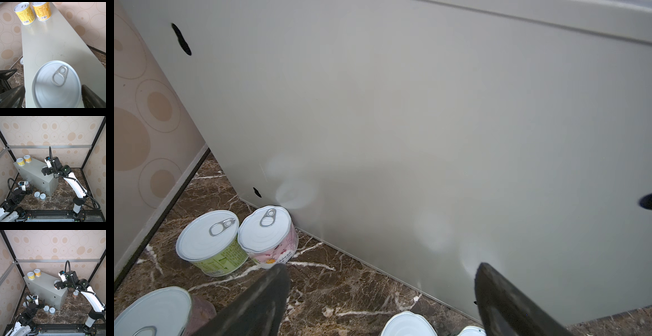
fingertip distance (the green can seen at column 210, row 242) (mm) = 309
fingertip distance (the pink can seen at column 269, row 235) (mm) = 264
